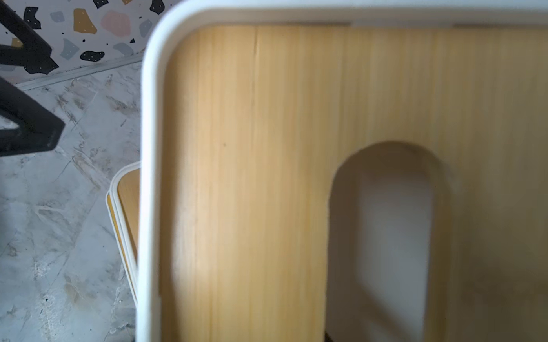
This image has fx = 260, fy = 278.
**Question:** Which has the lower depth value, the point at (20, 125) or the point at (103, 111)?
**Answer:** The point at (20, 125).

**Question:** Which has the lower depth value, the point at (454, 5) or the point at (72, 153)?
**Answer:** The point at (454, 5).

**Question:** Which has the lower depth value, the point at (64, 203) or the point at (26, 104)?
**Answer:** The point at (26, 104).

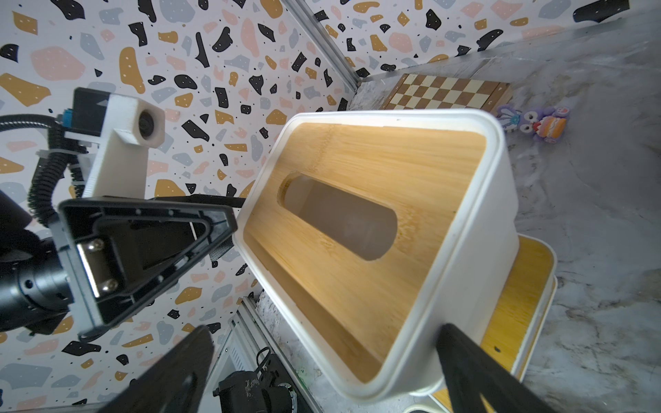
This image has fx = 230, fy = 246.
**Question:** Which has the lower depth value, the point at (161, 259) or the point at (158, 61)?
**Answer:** The point at (161, 259).

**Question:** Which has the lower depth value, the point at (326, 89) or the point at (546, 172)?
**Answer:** The point at (546, 172).

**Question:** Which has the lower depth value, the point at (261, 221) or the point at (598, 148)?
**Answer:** The point at (261, 221).

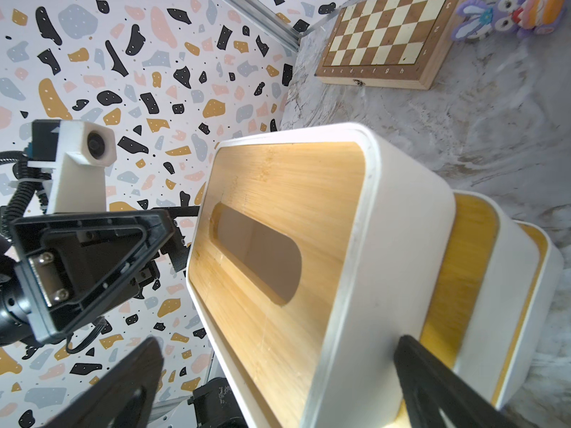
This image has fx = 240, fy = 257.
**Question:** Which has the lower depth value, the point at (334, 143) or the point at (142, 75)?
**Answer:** The point at (334, 143).

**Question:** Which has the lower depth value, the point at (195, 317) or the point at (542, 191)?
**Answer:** The point at (542, 191).

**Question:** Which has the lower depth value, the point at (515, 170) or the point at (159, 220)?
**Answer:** The point at (159, 220).

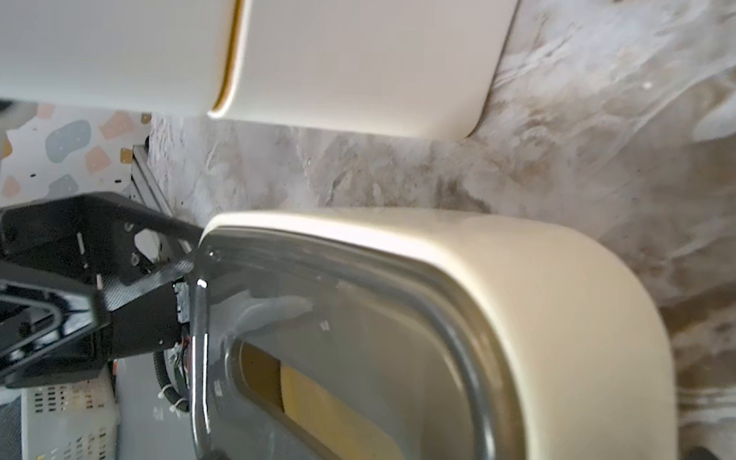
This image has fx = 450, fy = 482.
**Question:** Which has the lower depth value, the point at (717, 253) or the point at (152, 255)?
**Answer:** The point at (717, 253).

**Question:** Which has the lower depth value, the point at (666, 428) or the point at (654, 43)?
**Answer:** The point at (666, 428).

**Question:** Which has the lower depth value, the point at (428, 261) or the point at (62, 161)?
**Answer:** The point at (428, 261).

